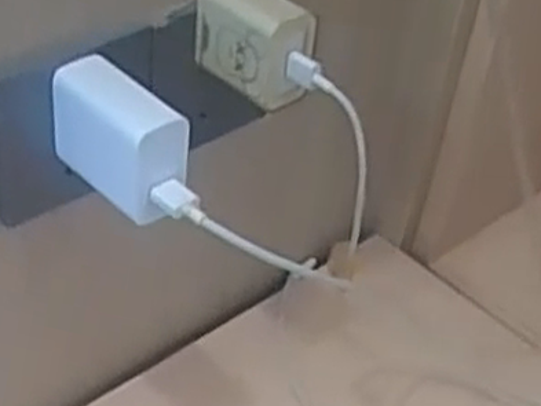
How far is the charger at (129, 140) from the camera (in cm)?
44.8
